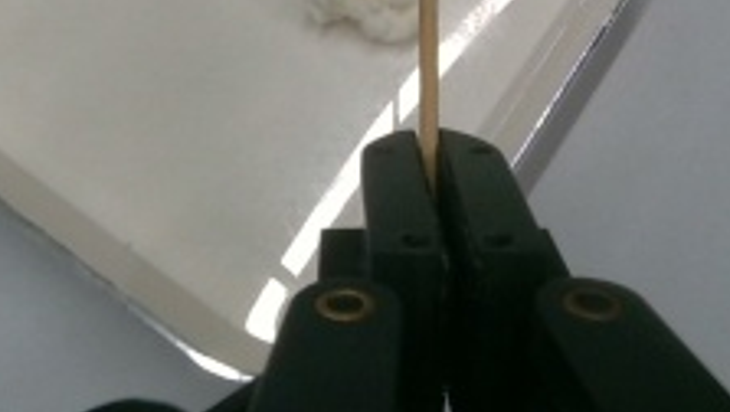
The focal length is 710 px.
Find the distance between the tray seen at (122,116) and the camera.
~6.5 inches
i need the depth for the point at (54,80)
~6.6 inches
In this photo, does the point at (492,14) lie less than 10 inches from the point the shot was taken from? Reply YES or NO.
YES
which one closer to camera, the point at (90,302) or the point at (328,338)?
the point at (328,338)
